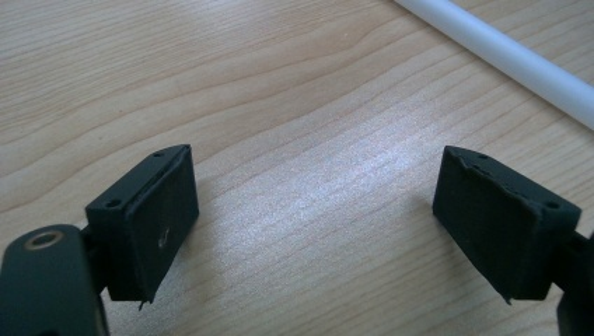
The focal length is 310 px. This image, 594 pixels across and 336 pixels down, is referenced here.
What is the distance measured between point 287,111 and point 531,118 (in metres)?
0.097

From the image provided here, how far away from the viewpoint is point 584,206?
10.5cm

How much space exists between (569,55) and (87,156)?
20.5 centimetres

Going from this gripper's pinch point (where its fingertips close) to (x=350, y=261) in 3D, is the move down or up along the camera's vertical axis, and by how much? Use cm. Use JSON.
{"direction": "down", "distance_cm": 2.8}

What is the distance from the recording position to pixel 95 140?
4.47 inches

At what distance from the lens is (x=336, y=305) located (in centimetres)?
9.2

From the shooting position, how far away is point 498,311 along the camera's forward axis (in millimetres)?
91

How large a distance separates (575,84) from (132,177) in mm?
157

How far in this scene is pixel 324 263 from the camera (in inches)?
3.81

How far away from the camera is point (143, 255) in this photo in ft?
0.216

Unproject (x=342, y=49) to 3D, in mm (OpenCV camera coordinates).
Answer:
(20, -52, 134)

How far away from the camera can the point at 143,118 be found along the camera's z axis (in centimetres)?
11.8

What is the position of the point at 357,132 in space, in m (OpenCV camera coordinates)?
(0.023, -0.014, 0.117)

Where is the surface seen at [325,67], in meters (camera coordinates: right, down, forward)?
(0.012, -0.043, 0.130)

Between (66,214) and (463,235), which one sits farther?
(66,214)

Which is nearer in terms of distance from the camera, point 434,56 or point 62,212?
point 62,212

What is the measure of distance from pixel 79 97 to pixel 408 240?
13.7cm

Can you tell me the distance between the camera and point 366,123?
118 millimetres

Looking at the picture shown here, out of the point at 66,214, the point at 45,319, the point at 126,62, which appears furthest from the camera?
the point at 126,62

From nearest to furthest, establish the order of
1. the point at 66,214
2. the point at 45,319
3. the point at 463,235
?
the point at 45,319 → the point at 463,235 → the point at 66,214

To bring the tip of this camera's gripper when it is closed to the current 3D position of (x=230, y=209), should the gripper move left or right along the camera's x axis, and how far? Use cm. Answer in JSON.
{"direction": "left", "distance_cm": 3.3}

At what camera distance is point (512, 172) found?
7.0 centimetres

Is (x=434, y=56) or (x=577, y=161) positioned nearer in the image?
(x=577, y=161)

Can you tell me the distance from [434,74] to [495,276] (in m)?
0.090

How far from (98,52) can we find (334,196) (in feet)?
0.391

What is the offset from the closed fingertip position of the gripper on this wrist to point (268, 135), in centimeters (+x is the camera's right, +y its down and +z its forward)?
(-2.1, -1.5, 0.4)

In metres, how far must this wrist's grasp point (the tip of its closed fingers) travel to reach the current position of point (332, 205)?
0.013
